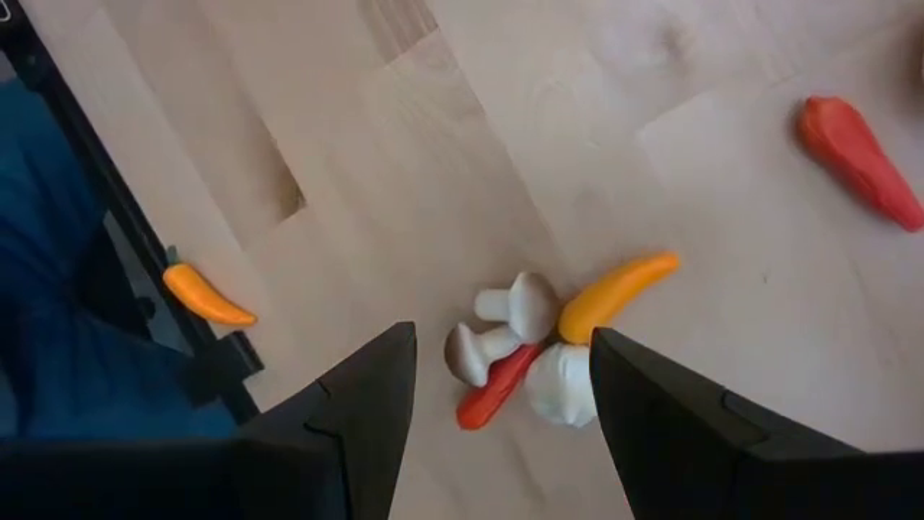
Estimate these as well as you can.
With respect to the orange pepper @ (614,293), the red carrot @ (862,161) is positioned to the right in the frame.
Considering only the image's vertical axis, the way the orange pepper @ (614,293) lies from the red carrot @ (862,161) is down.
